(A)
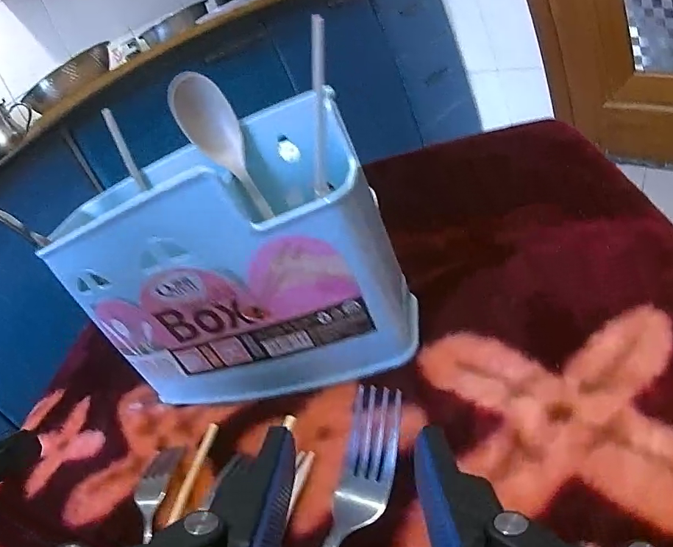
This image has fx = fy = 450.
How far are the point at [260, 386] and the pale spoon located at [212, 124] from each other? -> roughly 15.4 cm
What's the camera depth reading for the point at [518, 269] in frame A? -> 26.8 cm or so.
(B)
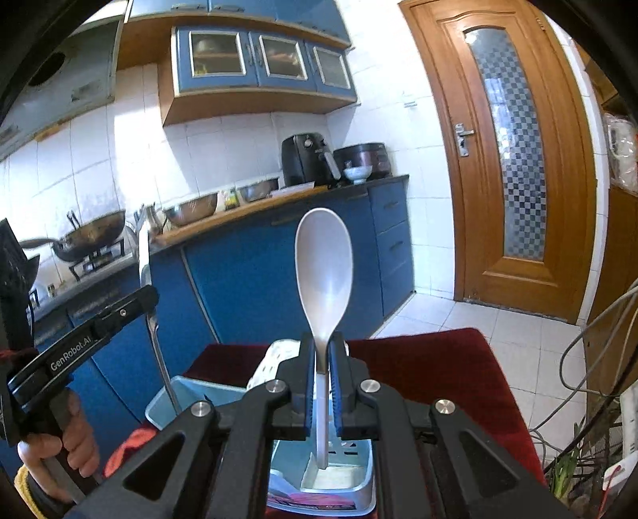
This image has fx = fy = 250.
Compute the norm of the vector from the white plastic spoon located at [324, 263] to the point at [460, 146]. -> Estimated: 133.6 cm.
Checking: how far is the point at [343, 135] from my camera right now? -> That's 147.8 cm.
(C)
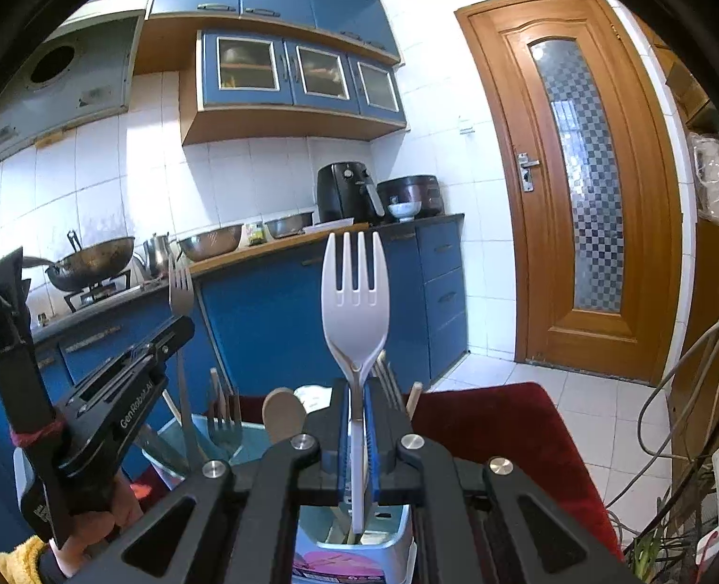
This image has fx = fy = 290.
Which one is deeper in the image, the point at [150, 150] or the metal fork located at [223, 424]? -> The point at [150, 150] is deeper.
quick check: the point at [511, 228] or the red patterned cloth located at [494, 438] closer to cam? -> Looks like the red patterned cloth located at [494, 438].
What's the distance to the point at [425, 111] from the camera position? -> Roughly 133.3 cm.
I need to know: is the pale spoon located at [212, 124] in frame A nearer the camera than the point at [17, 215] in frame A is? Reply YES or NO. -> YES.
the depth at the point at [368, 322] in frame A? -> The camera is 23.2 cm from the point at [368, 322] in frame A.
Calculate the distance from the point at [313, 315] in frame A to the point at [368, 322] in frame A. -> They're about 2.8 cm apart.
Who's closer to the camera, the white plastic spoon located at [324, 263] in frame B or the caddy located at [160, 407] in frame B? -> The white plastic spoon sits closer.
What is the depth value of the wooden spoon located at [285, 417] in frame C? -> Roughly 15.3 cm from the viewpoint.
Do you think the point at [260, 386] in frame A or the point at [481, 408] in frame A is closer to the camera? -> The point at [481, 408] in frame A is nearer the lens.
